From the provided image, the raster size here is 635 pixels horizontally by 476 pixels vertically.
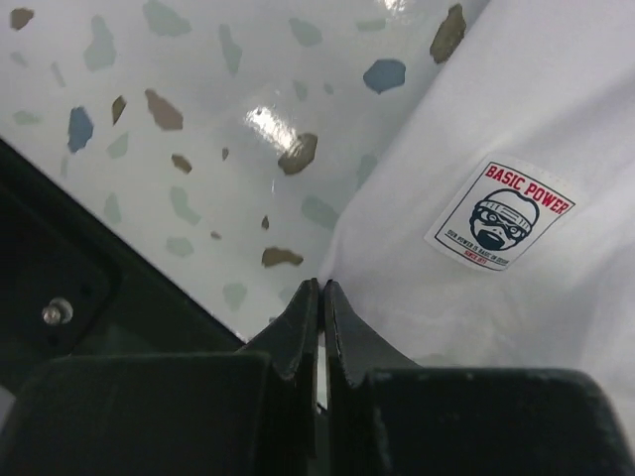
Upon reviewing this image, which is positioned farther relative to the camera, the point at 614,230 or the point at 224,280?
the point at 224,280

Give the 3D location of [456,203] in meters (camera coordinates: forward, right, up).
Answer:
(0.154, 0.052, 0.016)

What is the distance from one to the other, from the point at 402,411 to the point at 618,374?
18.2cm

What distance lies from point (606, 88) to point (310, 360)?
140 millimetres

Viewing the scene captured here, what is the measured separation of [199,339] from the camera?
0.197 m

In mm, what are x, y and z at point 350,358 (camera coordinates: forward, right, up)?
(77, 5, -23)

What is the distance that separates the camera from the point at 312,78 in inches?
6.01

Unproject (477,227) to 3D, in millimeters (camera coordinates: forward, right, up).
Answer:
(155, 61, 7)

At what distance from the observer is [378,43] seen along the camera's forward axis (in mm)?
145

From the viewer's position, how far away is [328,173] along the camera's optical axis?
163 mm

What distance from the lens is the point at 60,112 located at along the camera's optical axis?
17.6 centimetres

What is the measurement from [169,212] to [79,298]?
6.6 centimetres

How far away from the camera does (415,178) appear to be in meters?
0.155

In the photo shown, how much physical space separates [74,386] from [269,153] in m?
0.142

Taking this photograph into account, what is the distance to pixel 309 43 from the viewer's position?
149 mm

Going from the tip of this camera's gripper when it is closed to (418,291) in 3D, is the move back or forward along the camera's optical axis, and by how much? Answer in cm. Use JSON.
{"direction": "forward", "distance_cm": 2.1}

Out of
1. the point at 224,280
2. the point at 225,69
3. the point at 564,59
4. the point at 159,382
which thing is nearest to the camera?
the point at 159,382

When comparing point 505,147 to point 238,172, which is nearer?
point 505,147

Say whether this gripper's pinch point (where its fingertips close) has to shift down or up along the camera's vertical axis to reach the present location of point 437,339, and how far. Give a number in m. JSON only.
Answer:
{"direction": "down", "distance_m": 0.026}

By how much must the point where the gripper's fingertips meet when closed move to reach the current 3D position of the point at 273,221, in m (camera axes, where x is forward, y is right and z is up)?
(0.025, -0.022, 0.028)

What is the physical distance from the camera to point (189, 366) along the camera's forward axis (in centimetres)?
3.3

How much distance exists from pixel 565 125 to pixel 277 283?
5.22 inches

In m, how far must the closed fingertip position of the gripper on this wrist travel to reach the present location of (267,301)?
0.047

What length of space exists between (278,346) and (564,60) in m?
0.137

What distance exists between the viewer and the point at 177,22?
155 millimetres

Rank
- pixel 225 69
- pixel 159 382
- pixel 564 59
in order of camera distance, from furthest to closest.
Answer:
pixel 225 69 > pixel 564 59 > pixel 159 382
